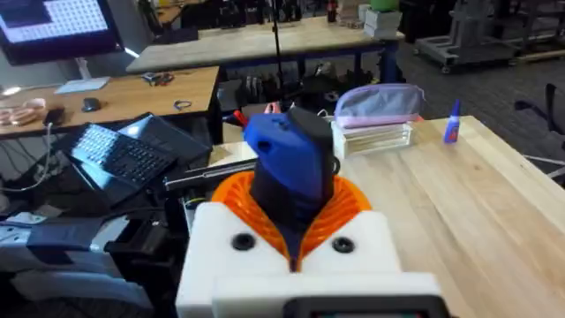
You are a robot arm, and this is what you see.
What depth would a depth sensor at the camera report for the spot at pixel x=223, y=152? A rough figure will do. Reply in plain English. Answer: 90 centimetres.
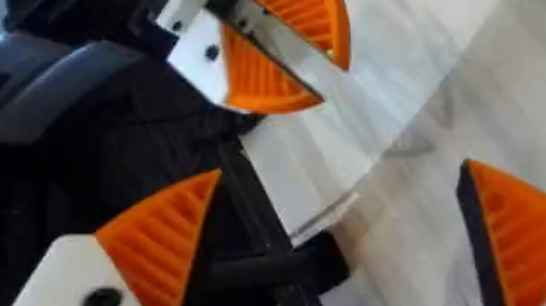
What depth would a depth sensor at the camera report for the spot at pixel x=296, y=102? A rough figure will do. Reply in plain English. Answer: 30 centimetres.
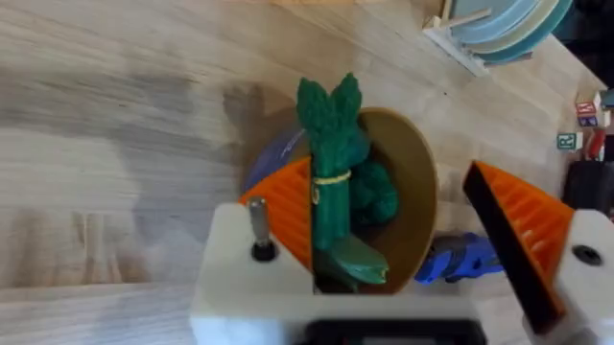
What depth would a depth sensor at the camera report for the spot at pixel x=124, y=173? A rough figure will do. Reply in plain English. Answer: 24 centimetres.
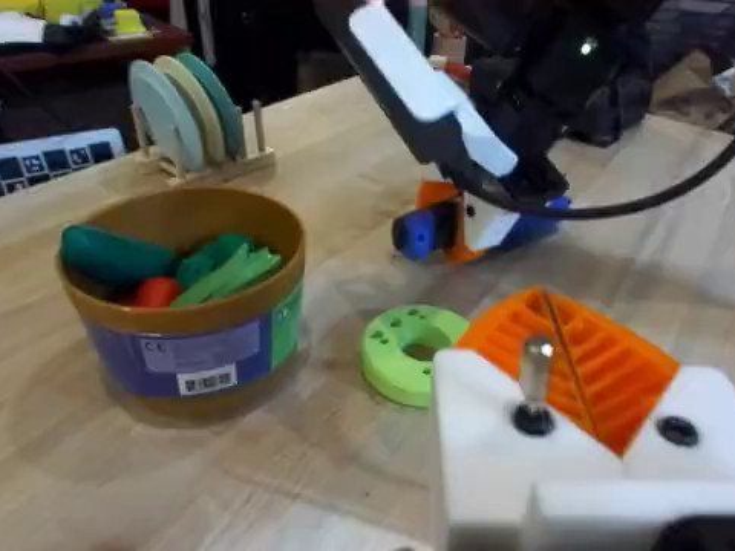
What depth would a depth sensor at the camera report for the spot at pixel x=175, y=218? A rough figure will do. Reply in plain English. Answer: 40 centimetres.
